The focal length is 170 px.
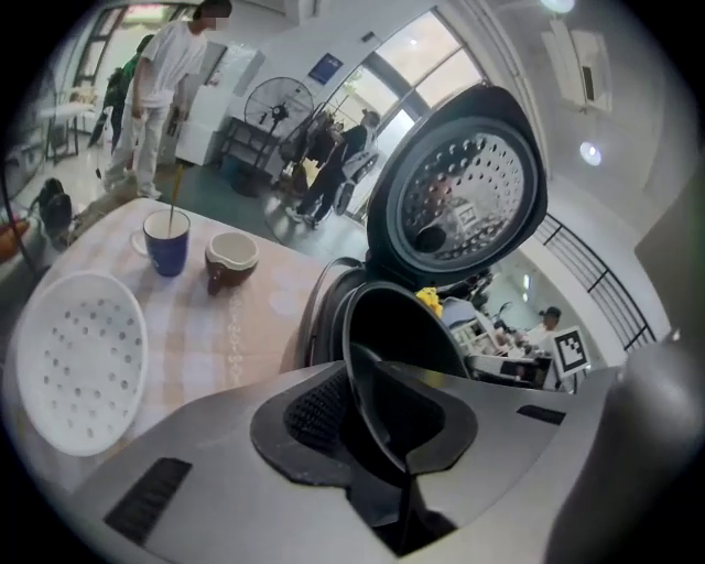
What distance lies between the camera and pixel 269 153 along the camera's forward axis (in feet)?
6.40

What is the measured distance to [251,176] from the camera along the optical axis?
5.924 feet

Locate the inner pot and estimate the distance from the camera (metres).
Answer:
(402, 332), 0.182 metres

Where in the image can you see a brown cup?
(232,259)

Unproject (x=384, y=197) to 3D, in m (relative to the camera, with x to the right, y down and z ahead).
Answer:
(0.029, -0.090, 0.167)

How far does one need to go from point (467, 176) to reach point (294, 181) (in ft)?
8.92

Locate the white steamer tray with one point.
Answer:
(72, 365)

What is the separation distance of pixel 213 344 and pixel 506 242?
19.00 inches

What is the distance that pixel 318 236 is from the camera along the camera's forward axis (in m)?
2.20

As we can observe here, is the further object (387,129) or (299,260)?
(387,129)

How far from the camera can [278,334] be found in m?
0.27

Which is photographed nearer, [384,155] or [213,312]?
[213,312]

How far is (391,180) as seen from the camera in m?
0.15

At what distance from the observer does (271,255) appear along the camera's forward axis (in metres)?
0.38

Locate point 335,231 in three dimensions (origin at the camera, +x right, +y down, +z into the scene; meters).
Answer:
(-0.369, -0.801, 2.638)

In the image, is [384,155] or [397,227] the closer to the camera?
[397,227]

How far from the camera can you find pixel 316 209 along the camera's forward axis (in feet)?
7.98

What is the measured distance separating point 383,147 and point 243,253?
337.6cm

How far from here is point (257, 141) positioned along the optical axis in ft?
5.62

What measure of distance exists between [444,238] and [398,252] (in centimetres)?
7.8

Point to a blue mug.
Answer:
(166, 243)
